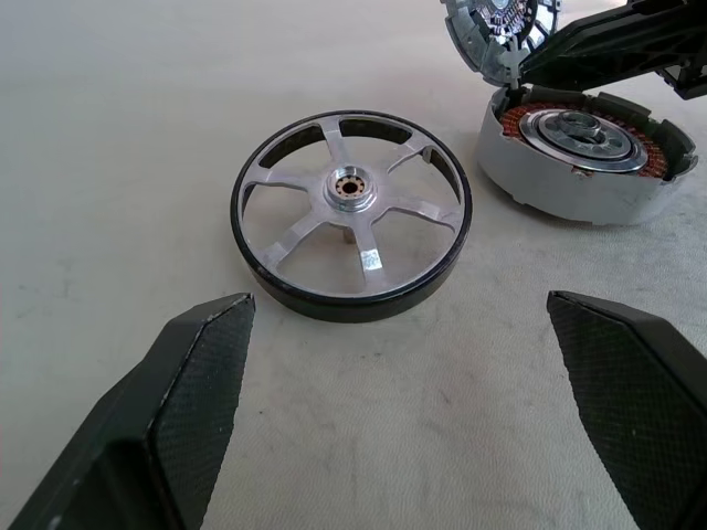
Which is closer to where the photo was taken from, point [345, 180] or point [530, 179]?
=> Point [345, 180]
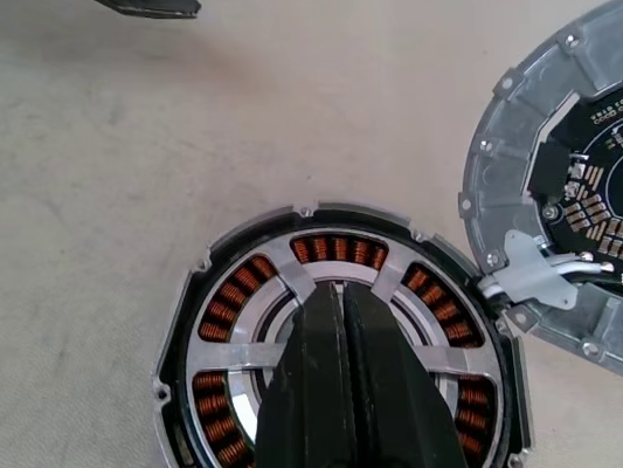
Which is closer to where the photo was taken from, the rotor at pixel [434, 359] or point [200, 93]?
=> The rotor at pixel [434, 359]
